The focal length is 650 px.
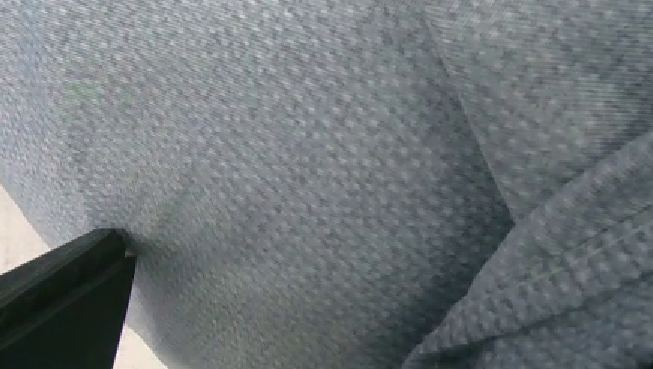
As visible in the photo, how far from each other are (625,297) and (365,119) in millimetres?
48

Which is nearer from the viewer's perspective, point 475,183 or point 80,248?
point 475,183

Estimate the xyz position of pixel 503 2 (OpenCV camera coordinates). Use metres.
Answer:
(0.025, -0.026, 0.090)

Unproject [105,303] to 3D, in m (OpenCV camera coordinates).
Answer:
(-0.046, 0.025, 0.135)

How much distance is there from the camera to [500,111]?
0.309 ft

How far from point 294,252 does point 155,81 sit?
40mm

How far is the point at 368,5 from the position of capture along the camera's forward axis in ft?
0.333

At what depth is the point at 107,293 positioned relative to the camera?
0.136m

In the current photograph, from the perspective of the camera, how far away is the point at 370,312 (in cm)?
11.8

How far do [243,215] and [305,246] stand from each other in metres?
0.013

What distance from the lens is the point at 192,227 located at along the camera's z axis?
0.424ft

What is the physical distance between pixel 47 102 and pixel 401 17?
0.248 feet

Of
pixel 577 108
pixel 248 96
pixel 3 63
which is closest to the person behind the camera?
pixel 577 108

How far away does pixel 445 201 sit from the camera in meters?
0.108

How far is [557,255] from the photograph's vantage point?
89mm

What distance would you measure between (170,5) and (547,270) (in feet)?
0.247

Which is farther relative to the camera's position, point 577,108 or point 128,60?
point 128,60

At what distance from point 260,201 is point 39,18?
5.6 cm

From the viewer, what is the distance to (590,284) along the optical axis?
8.5 cm

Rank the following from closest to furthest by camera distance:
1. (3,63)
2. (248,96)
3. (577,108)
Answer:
(577,108)
(248,96)
(3,63)

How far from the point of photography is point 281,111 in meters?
0.113

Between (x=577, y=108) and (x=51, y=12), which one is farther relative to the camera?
(x=51, y=12)

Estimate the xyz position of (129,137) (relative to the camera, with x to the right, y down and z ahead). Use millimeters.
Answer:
(-38, -9, 127)
